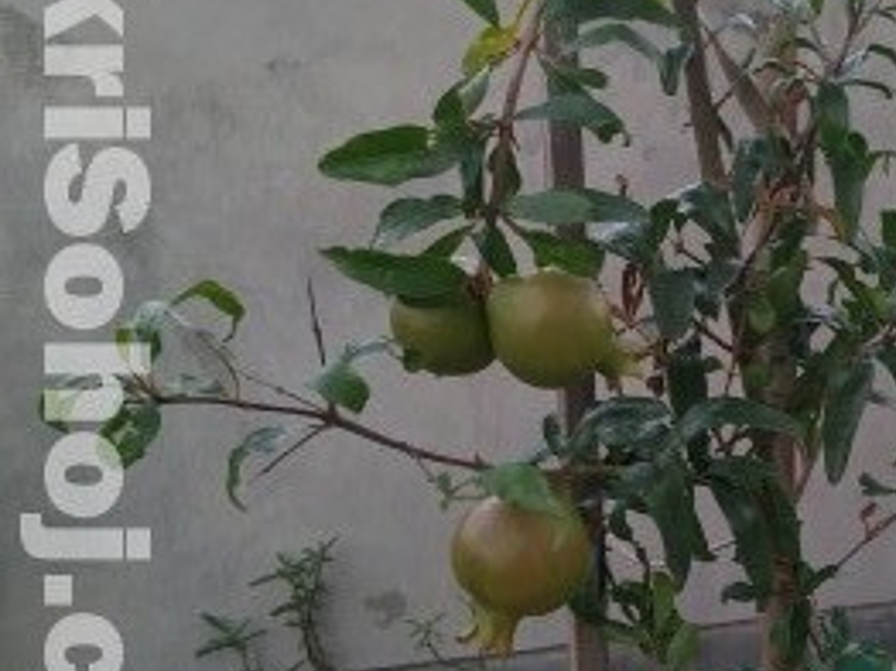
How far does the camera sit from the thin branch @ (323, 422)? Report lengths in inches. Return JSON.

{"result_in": 45.0}

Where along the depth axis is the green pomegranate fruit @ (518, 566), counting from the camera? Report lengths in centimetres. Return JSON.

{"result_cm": 108.9}

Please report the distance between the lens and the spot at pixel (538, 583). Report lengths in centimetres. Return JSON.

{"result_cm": 109.3}

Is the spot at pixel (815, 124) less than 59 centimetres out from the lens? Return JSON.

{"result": false}

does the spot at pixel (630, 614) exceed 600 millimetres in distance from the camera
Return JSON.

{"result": true}

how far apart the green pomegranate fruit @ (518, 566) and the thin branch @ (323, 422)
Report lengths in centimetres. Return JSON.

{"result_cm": 15.3}

